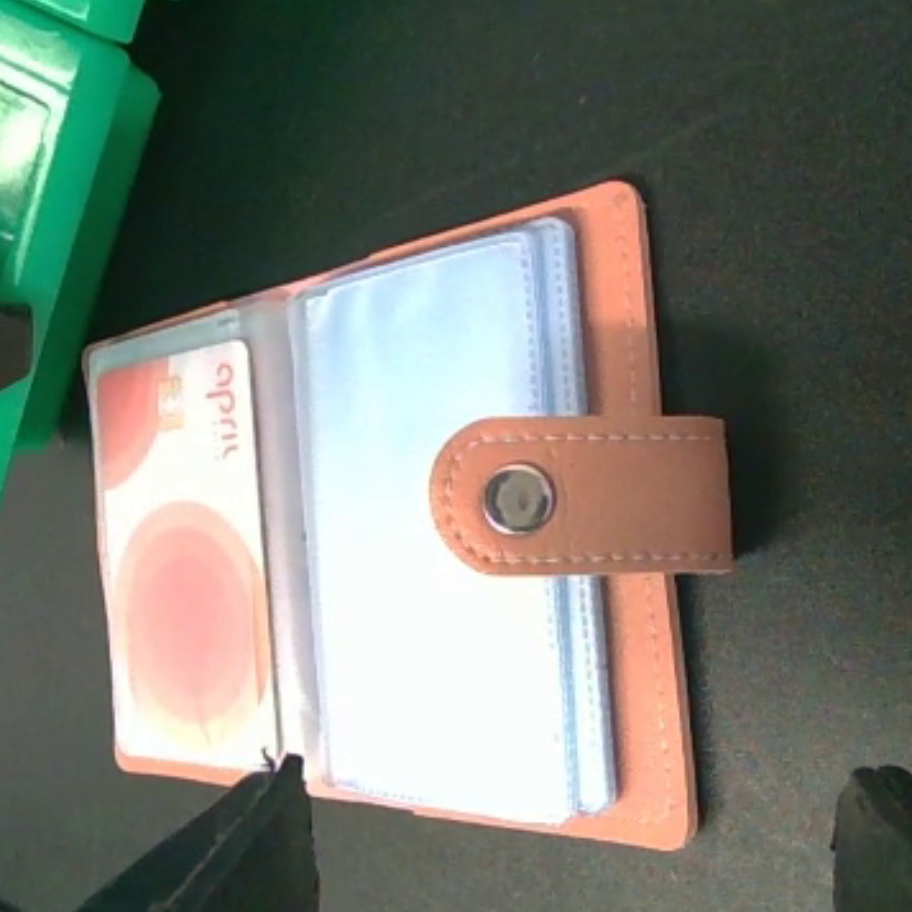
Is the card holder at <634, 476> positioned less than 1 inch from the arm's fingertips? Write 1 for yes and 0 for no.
0

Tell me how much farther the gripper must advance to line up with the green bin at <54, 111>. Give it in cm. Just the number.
13.0

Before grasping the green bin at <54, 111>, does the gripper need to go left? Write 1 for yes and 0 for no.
1

